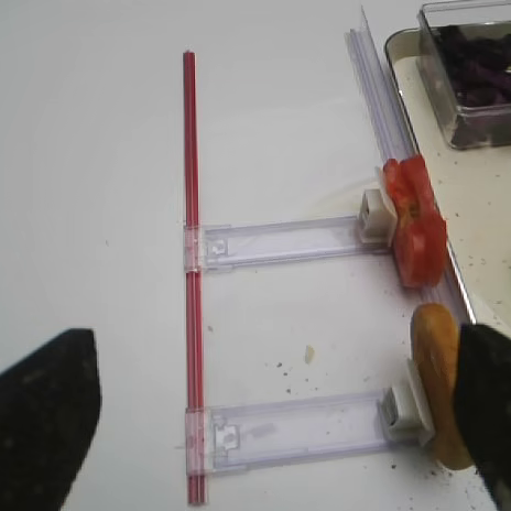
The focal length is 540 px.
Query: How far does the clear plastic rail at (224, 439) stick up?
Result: approx. 48 millimetres
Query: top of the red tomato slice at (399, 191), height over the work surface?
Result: approx. 57 millimetres
